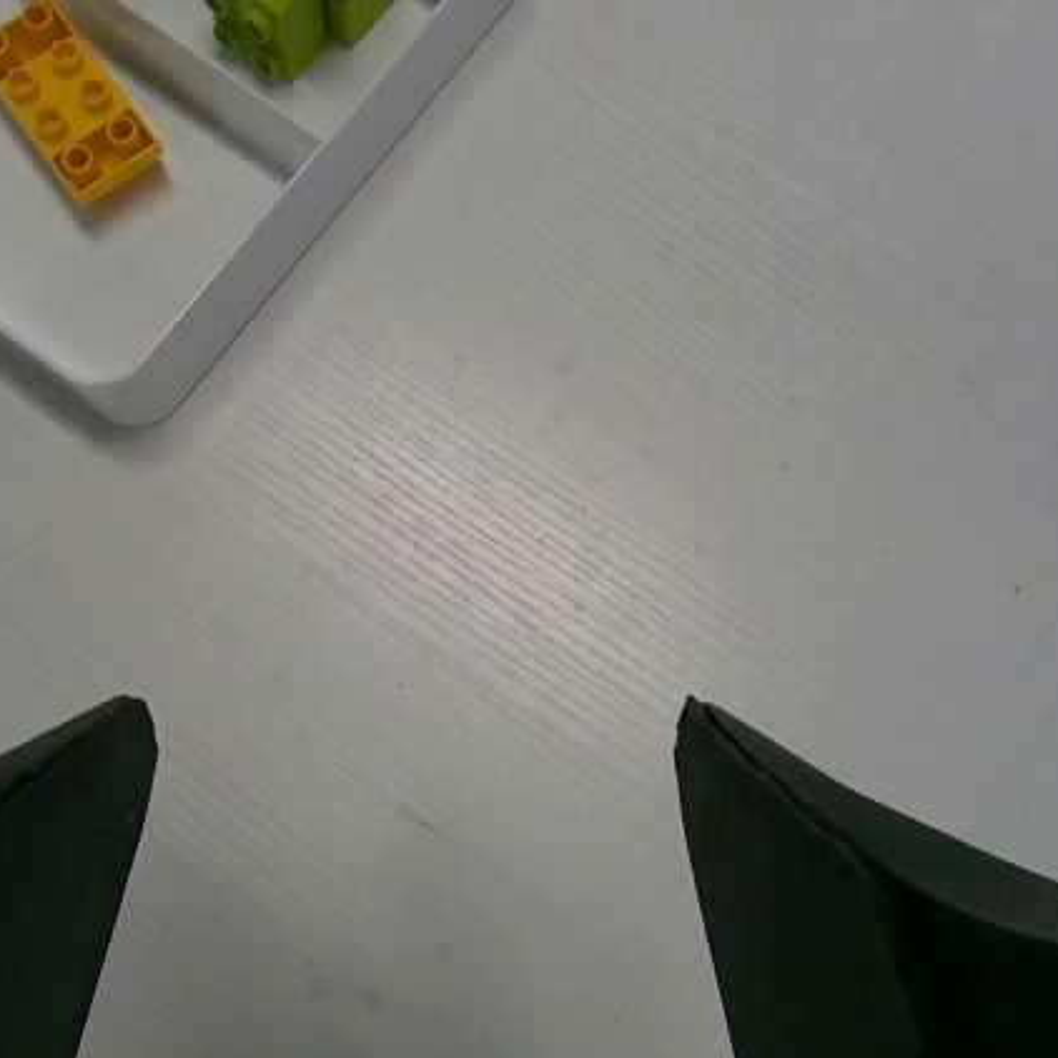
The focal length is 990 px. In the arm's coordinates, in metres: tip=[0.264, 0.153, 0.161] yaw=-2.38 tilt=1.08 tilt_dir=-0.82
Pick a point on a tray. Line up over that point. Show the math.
Tray: pixel (121, 299)
Where the gripper would land: (423, 764)
Error right in the image ≈ -0.098 m
Error up in the image ≈ 0.145 m
Image right, in the arm's axes = (cos(yaw), sin(yaw)) = (cos(-2.38), sin(-2.38)) = (-0.724, -0.690)
Image up, in the arm's axes = (-sin(yaw), cos(yaw)) = (0.690, -0.724)
Move = error right × image right + error up × image up = -0.098 × (-0.724, -0.690) + 0.145 × (0.690, -0.724) = (0.171, -0.037) m
Target = tip + move = (0.264, 0.153) + (0.171, -0.037) = (0.435, 0.116) m
Length of the move = √(0.171² + (-0.037)²) = 0.175 m
Lined up to begin with (within 0.02 m)? 0.175 ≥ 0.02, so no
